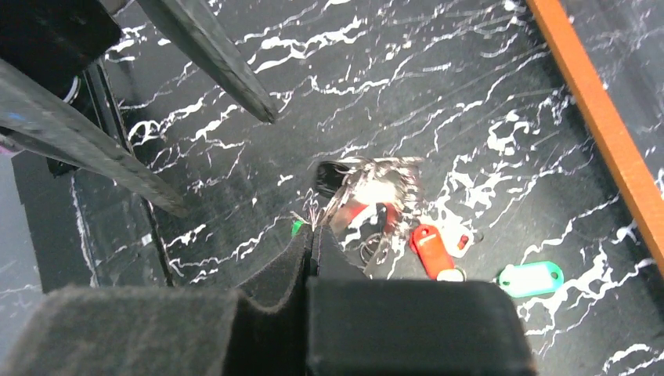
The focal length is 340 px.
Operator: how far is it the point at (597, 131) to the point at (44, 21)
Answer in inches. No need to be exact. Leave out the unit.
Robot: 14
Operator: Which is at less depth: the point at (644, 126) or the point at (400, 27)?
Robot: point at (644, 126)
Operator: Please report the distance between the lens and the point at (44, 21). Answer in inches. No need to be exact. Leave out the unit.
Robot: 5
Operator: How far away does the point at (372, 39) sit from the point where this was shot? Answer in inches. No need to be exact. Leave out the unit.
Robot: 14
